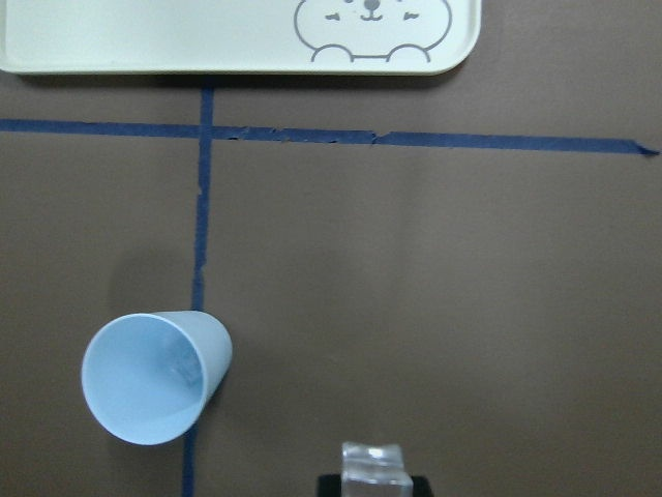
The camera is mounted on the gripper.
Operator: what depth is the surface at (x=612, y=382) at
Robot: 33.1 cm or so.
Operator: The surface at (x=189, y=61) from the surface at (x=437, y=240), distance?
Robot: Roughly 22.7 cm in a straight line.
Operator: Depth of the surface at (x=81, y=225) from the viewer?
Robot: Around 37.3 cm.
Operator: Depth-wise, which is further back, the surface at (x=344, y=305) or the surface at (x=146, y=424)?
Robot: Probably the surface at (x=344, y=305).
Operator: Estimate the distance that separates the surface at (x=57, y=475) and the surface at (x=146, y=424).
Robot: Straight line: 14.4 cm.
